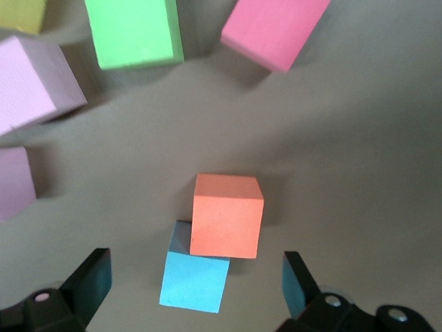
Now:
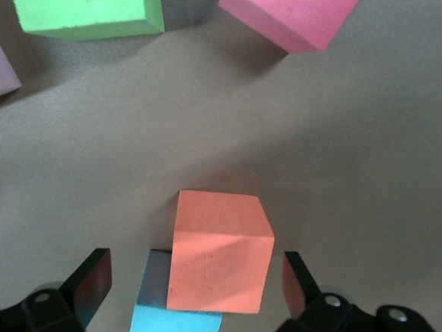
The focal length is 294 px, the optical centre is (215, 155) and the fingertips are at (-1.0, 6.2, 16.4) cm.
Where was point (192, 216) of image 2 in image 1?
[206, 189]
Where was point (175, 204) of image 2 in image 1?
[194, 183]
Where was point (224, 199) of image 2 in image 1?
[229, 179]
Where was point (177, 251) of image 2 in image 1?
[196, 211]
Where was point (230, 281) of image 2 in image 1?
[234, 233]
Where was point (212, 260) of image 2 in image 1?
[221, 217]
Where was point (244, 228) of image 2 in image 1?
[243, 195]
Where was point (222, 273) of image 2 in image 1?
[228, 227]
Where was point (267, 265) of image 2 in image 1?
[260, 220]
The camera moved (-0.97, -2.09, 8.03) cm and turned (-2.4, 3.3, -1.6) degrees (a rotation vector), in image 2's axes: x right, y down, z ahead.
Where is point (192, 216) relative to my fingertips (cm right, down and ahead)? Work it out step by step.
Same point in image 1: (206, 189)
Lens distortion: small
With the camera's turn undone = (206, 189) rotated by (2.4, -3.3, 1.6) degrees = (188, 176)
Disparity in y = 176 − 216 = -40 px
Pixels from centre = 176 − 155 = 21 px
Depth = (focal length × move down − pixels from centre × move ahead) ÷ disparity = (294 × (-2.09) − 21 × 8.03) ÷ (-40) = (-614.46 − 168.63) ÷ (-40) = -783.09 ÷ (-40) = 19.6 cm
Right of the camera = (x − centre x) × depth ÷ focal length = (192 − 215) × 19.6 ÷ 294 = -1.5 cm
Down from the camera = (y − centre y) × depth ÷ focal length = (216 − 155) × 19.6 ÷ 294 = 4.1 cm
From the fingertips = (right, down, depth) − fingertips = (-1.5, 4.1, 19.6) − (-1.0, 6.2, 16.4) = (-0.5, -2.1, 3.2) cm
Between the fingers? no
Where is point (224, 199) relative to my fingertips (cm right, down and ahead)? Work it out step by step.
Same point in image 1: (229, 179)
Lens distortion: small
With the camera's turn undone = (229, 179) rotated by (2.4, -3.3, 1.6) degrees = (212, 167)
Disparity in y = 167 − 199 = -32 px
Pixels from centre = 167 − 155 = 12 px
Depth = (focal length × move down − pixels from centre × move ahead) ÷ disparity = (294 × (-2.09) − 12 × 8.03) ÷ (-32) = (-614.46 − 96.36) ÷ (-32) = -710.82 ÷ (-32) = 22.2 cm
Right of the camera = (x − centre x) × depth ÷ focal length = (224 − 215) × 22.2 ÷ 294 = 0.7 cm
Down from the camera = (y − centre y) × depth ÷ focal length = (199 − 155) × 22.2 ÷ 294 = 3.3 cm
From the fingertips = (right, down, depth) − fingertips = (0.7, 3.3, 22.2) − (-1.0, 6.2, 16.4) = (1.7, -2.9, 5.8) cm
Between the fingers? no
